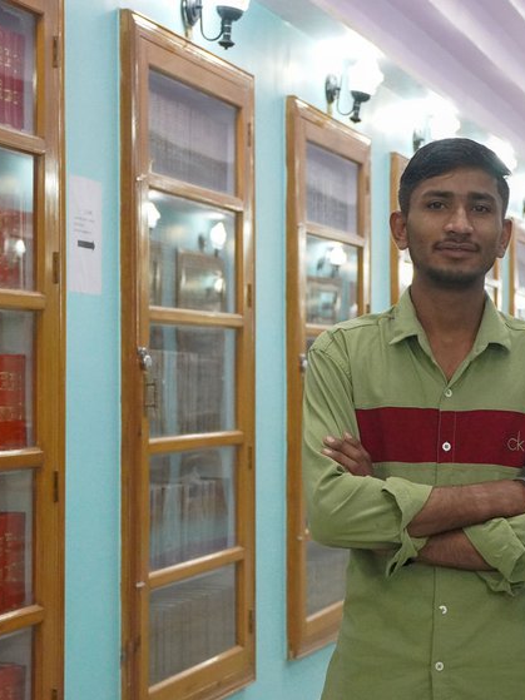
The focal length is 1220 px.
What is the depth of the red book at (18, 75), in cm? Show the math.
Opposite edges: (19, 34), (17, 127)
True size ≈ 28.6 cm
Size in pixels = √((19 - 17)² + (127 - 34)²) = 93 px
Distance from the camera = focal length · true size / size in pixels = 1220 · 28.6 / 93 = 375.2 cm
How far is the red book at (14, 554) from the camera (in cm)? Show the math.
Opposite edges: (15, 512), (16, 608)
True size ≈ 29.5 cm
Size in pixels = √((16 - 15)² + (608 - 512)²) = 96 px
Distance from the camera = focal length · true size / size in pixels = 1220 · 29.5 / 96 = 374.9 cm
